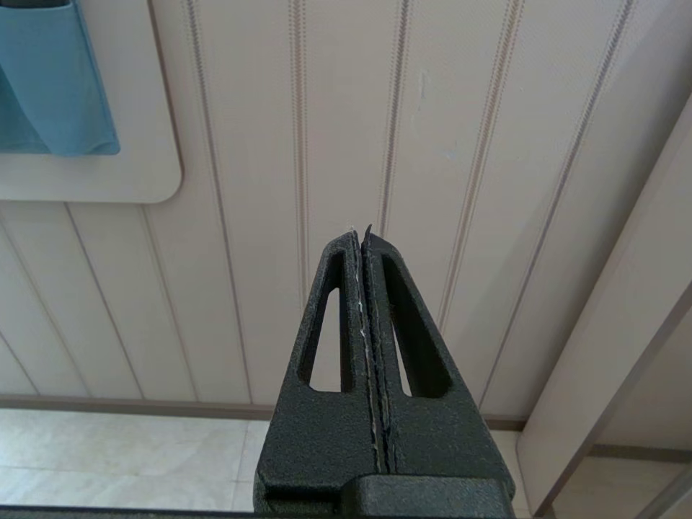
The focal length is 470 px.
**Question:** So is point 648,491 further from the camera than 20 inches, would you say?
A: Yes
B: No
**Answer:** A

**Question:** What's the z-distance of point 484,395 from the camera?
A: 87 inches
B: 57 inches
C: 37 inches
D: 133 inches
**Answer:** C

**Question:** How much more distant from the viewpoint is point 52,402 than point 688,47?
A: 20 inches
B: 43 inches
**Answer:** A

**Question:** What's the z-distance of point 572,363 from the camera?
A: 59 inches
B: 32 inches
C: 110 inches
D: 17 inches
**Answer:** B

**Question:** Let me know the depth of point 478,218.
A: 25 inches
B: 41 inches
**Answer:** A

